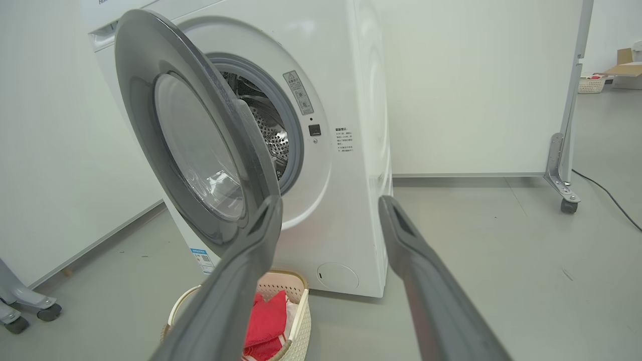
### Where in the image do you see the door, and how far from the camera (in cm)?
(x=200, y=145), 51.0 centimetres

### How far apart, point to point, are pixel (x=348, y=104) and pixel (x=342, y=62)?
6.3 centimetres or so.

